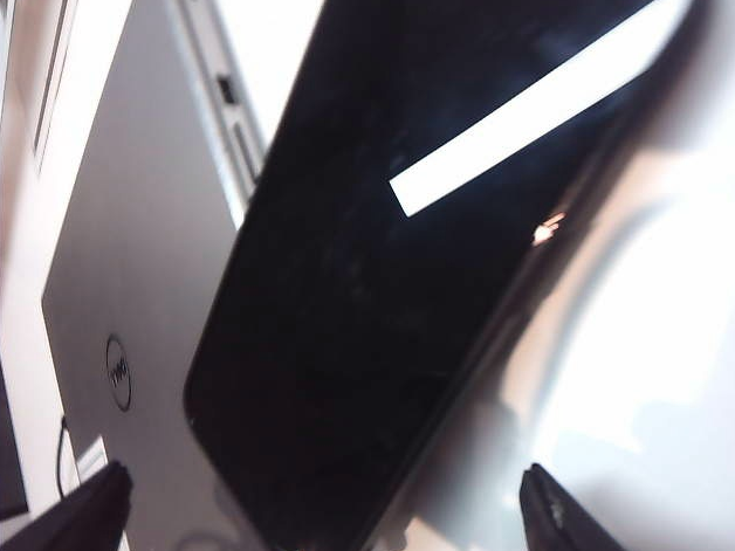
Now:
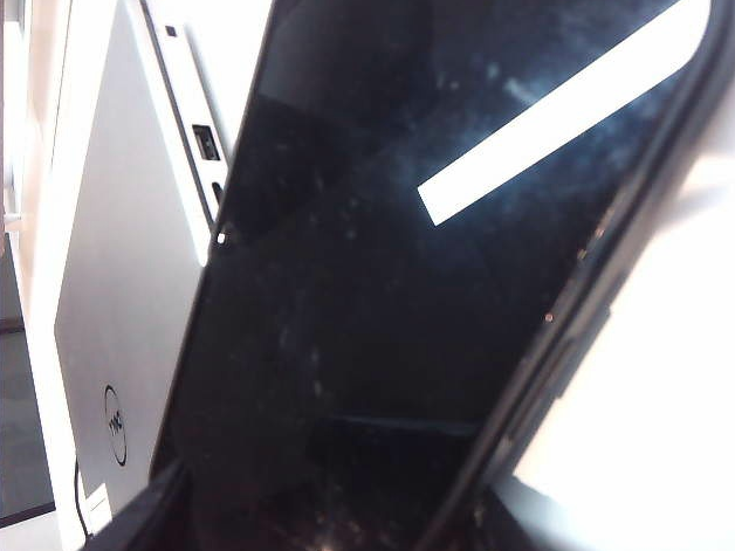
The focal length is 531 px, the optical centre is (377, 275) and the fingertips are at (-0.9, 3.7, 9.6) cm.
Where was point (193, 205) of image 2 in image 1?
[220, 148]
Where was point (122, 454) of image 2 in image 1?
[126, 399]
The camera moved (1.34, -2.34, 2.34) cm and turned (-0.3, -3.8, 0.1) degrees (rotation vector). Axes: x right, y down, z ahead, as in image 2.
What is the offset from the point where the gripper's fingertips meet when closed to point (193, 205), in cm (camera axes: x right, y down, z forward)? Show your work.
In image 1: (220, 148)
Lens distortion: small
With the camera's turn undone = (220, 148) rotated by (0.3, 3.8, -0.1) degrees = (257, 147)
Shift in x = 257 - 193 = 64 px
Pixels from centre = 257 - 377 = -120 px
Depth = (focal length * move right - pixels from centre * move ahead) / shift = (531 * 1.34 - (-120) * 2.34) / 64 = (711.54 - (-280.8)) / 64 = 992.34 / 64 = 15.5 cm
Right of the camera = (x - centre x) * depth / focal length = (193 - 377) * 15.5 / 531 = -5.4 cm
Down from the camera = (y - centre y) * depth / focal length = (205 - 275) * 15.5 / 531 = -2.0 cm
Offset = (right, down, depth) - fingertips = (-5.4, -2.0, 15.5) - (-0.9, 3.7, 9.6) = (-4.5, -5.7, 5.9) cm
Would closing now pinch that exact spot? no
